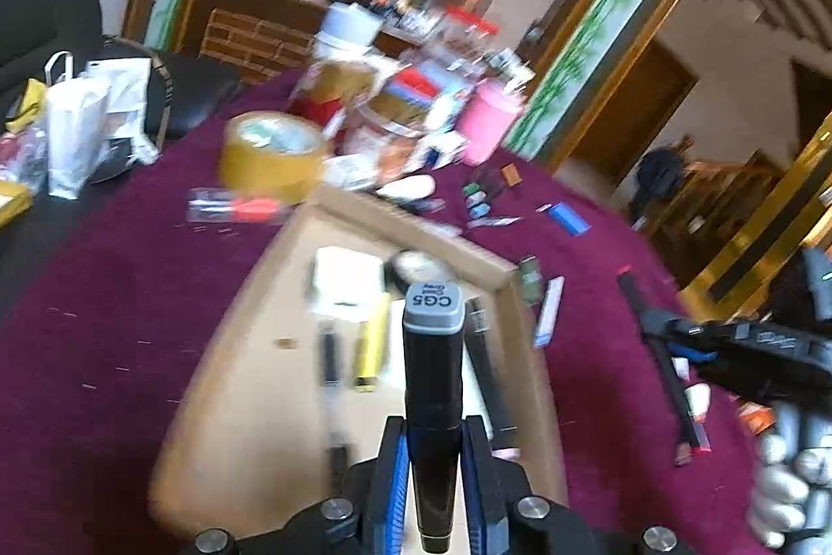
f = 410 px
breadth of the grey cap ... 1.4 cm
the grey cap depth ... 9.6 cm
the grey cap at pixel (433, 308) ↔ the shallow cardboard tray at pixel (276, 297) distance ... 21.8 cm
